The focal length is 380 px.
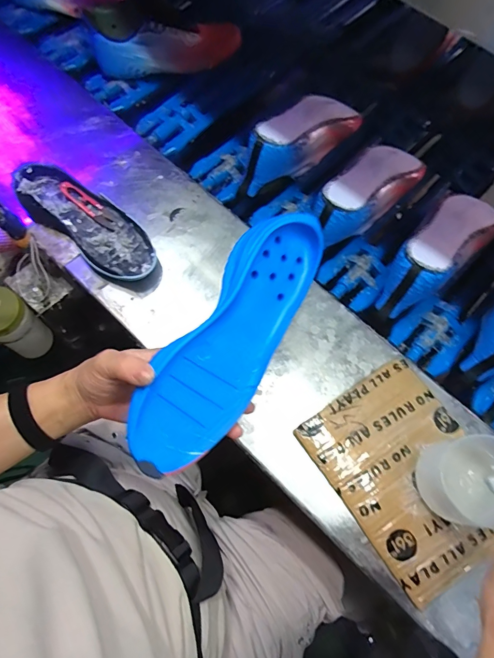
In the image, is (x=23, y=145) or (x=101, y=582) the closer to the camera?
(x=101, y=582)

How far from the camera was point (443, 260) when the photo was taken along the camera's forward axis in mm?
520

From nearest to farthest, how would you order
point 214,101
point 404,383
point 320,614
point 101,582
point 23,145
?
1. point 101,582
2. point 404,383
3. point 320,614
4. point 23,145
5. point 214,101

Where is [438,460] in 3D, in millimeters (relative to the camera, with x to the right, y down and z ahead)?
(223, 155, 456)

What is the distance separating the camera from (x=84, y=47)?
0.755m

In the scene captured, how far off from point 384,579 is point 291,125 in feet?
2.066

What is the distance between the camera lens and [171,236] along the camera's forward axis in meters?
0.577

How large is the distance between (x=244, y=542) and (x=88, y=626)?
361mm

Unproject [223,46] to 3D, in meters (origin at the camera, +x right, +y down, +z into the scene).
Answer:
(-0.046, -0.524, 0.732)

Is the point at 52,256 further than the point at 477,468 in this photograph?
Yes

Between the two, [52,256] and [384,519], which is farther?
[52,256]

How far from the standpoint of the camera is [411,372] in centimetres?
51.3

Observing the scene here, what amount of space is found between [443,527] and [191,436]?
1.039ft

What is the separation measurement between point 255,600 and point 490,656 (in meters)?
0.312

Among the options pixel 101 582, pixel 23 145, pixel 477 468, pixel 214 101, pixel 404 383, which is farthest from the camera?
pixel 214 101

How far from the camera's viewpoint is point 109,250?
54.4 centimetres

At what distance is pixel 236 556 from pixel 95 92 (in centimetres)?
83.8

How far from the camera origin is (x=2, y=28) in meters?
0.777

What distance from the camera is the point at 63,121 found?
638mm

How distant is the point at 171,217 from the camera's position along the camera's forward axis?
589 mm

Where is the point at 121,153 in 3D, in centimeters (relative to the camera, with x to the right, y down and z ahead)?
(-20.9, -28.8, 63.1)

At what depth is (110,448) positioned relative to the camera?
1.812 feet

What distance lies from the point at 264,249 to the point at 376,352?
0.240 meters
